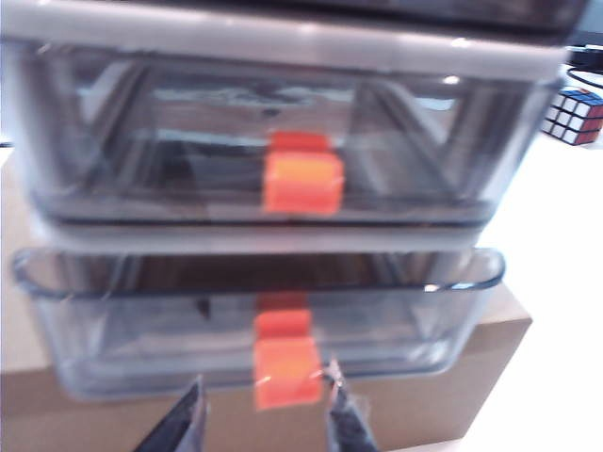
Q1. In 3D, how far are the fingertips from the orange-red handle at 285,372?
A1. 0.018 metres

